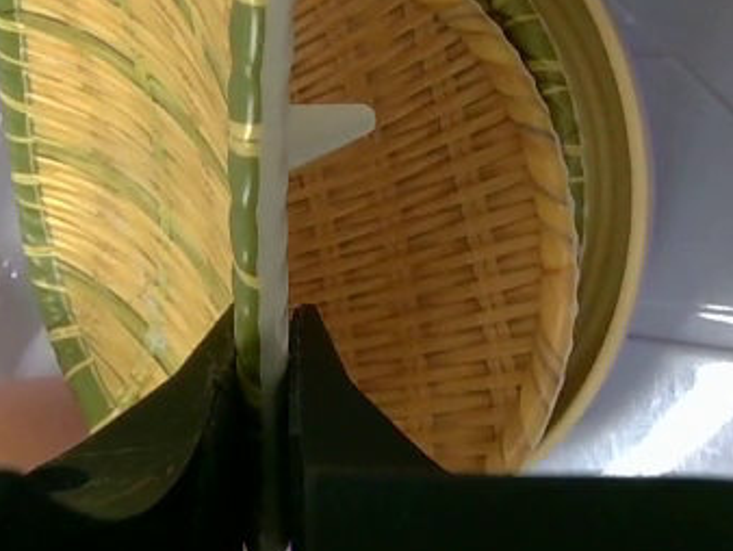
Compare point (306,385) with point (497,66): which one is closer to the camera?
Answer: Point (306,385) sits closer.
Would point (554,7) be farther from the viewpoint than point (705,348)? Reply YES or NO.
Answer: NO.
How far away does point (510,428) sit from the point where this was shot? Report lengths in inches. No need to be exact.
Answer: Looks like 8 inches.
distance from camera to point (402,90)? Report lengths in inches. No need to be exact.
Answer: 9 inches, roughly.
